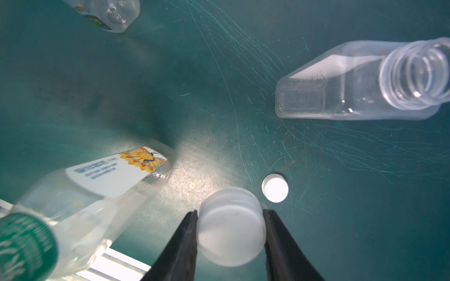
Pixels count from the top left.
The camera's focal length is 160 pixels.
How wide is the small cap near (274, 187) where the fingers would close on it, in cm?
4.5cm

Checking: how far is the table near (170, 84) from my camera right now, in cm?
24.0cm

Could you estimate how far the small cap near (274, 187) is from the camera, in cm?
25.3cm

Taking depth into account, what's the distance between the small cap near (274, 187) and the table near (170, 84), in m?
0.222m

